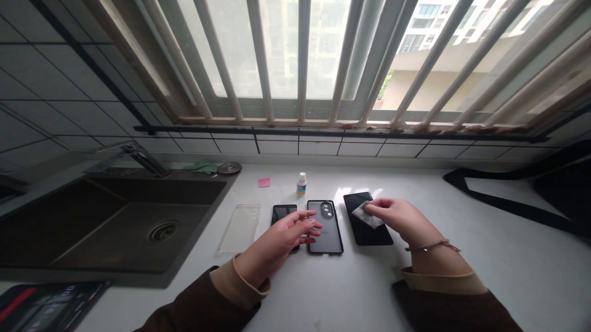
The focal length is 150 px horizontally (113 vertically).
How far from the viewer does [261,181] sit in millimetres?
509

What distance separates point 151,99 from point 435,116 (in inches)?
32.81

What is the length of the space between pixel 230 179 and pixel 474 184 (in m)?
0.807

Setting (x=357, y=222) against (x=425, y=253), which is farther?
(x=357, y=222)

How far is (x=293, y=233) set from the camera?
24.4 cm

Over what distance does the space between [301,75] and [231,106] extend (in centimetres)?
23.0

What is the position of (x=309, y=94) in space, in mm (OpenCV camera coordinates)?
(35, -352, 543)

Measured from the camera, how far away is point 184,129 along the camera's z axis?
498 mm

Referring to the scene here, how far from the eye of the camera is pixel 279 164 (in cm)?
58.3

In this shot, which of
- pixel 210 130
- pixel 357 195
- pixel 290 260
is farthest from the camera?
pixel 210 130

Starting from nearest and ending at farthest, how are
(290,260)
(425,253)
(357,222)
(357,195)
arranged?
(425,253), (290,260), (357,222), (357,195)

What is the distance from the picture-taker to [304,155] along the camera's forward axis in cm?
57.5

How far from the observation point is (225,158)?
600 millimetres

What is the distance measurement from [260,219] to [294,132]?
0.365m

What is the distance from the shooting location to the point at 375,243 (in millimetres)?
312

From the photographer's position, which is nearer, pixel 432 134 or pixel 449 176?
pixel 432 134

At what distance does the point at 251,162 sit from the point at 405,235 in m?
0.527

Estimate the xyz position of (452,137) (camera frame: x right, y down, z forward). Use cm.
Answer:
(50.6, -12.9, 49.1)

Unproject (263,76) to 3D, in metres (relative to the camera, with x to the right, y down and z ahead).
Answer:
(-0.095, -0.314, 0.384)

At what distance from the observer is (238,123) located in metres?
0.482

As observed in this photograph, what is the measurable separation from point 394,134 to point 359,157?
150 mm

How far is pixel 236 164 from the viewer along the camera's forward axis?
0.575 m

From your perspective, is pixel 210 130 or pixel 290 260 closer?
pixel 290 260
